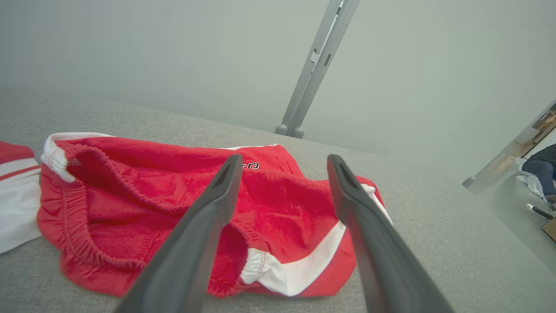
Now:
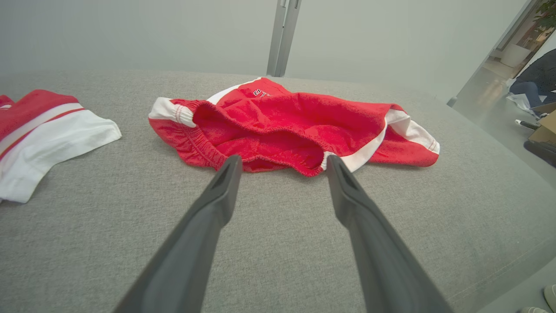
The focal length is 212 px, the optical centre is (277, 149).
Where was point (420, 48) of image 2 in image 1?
[445, 125]
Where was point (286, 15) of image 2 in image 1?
[315, 72]
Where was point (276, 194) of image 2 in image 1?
out of view
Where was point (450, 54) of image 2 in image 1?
[475, 135]
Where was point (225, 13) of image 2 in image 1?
[252, 59]
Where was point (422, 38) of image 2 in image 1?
[449, 115]
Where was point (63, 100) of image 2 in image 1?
[9, 155]
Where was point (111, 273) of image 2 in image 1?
out of view
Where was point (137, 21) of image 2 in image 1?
[158, 50]
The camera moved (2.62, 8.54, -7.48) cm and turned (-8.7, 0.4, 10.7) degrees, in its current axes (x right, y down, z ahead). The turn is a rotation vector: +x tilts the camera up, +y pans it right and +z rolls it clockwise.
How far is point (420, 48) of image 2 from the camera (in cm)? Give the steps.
Same point in image 1: (445, 125)
Lens distortion: small
With the camera's turn undone = (445, 125) rotated by (8.7, -0.4, -10.7) degrees = (439, 60)
Disparity in x = 439 - 420 = 19 px
Pixels from centre = 439 - 277 = 162 px
Depth = (focal length · move right - pixels from centre · move ahead) / disparity = (212 · 2.62 - 162 · (-7.48)) / 19 = (555.44 - (-1211.76)) / 19 = 1767.2 / 19 = 93.0 cm
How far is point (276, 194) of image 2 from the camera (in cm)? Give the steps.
Same point in image 1: out of view, so can't triangulate
Estimated depth ≈ 24.5 cm
